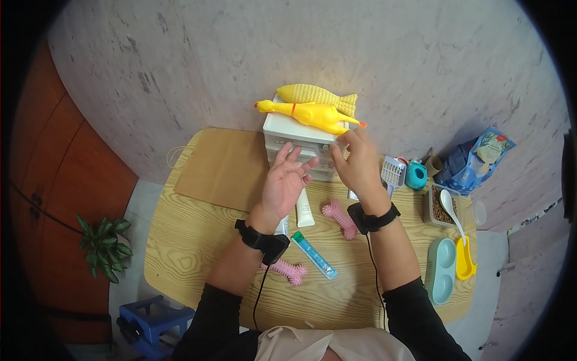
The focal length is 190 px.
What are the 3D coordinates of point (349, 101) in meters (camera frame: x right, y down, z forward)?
(0.138, -0.185, 0.418)

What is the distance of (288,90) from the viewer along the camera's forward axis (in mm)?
412

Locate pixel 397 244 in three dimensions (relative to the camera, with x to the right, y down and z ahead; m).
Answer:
(0.194, 0.127, 0.290)

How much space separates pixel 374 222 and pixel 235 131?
518 mm

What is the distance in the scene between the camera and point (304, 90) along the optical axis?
0.404 m

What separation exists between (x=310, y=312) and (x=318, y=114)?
0.474 meters

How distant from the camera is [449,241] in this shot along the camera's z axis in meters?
0.396

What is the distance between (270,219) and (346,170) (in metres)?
0.169

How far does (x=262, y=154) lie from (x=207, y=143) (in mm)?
194

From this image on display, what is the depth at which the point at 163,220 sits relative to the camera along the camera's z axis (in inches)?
18.69

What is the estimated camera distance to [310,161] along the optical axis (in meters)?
0.396

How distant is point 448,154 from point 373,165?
432 millimetres

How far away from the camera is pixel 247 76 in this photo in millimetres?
424

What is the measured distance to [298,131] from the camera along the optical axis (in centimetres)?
40.1

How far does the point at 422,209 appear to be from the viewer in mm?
489

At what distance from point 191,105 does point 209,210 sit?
36.2 cm

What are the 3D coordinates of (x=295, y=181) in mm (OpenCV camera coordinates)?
(5, 12, 392)

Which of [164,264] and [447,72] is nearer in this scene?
[447,72]

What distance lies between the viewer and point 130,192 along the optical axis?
4.116ft

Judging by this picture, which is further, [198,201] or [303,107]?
[198,201]

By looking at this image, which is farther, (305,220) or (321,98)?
(305,220)
